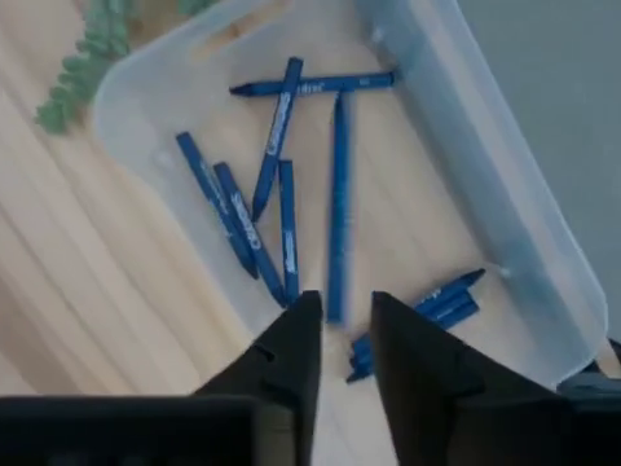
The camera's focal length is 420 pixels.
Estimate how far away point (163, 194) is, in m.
0.235
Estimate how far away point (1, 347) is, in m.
0.237
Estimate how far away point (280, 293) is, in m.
0.238
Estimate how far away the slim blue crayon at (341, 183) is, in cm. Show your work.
True span ~ 13.0 cm
Edges: (336, 324), (345, 96)
Span in the image = sqrt((345 - 336)**2 + (324 - 96)**2) = 228 px
Distance from the camera = focal length * true span / span in the image = 420 * 13.0 / 228 = 23.9 cm
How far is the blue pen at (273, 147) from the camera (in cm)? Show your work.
True span ~ 9.0 cm
Edges: (255, 220), (297, 59)
Span in the image = sqrt((297 - 255)**2 + (220 - 59)**2) = 166 px
Distance from the camera = focal length * true span / span in the image = 420 * 9.0 / 166 = 22.8 cm
